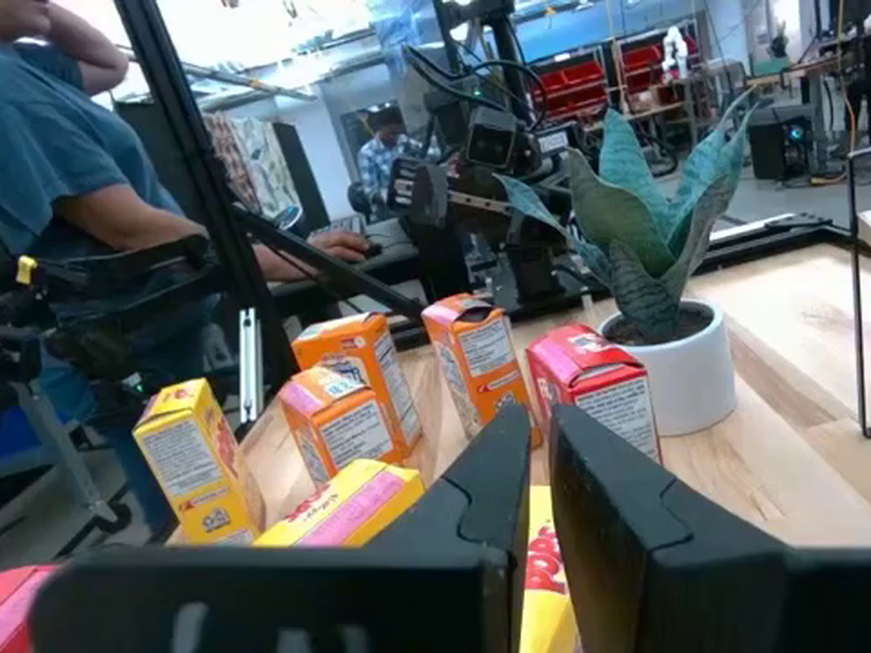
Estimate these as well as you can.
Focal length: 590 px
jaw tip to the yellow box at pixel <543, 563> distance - 3.3 in
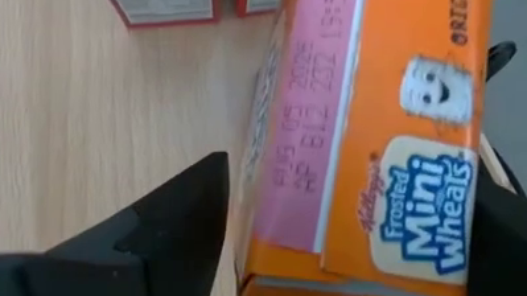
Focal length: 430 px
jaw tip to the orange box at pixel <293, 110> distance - 1.6 in
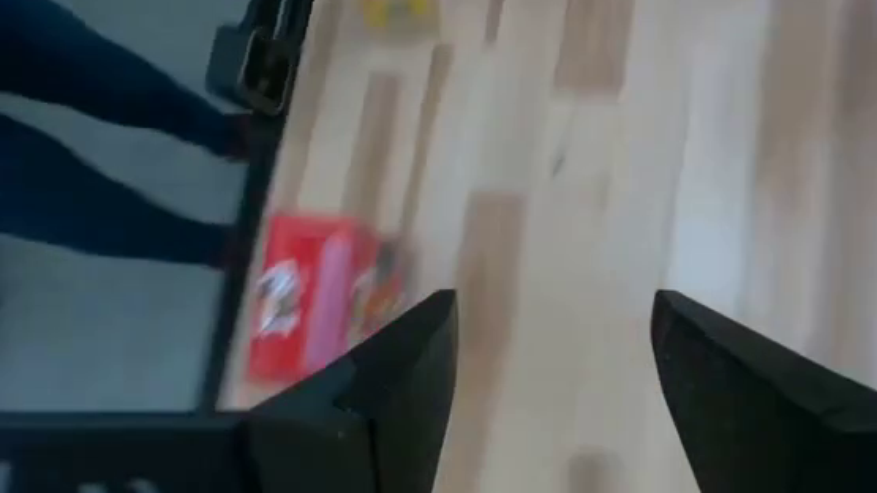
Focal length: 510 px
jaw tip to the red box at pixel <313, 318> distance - 5.5 in
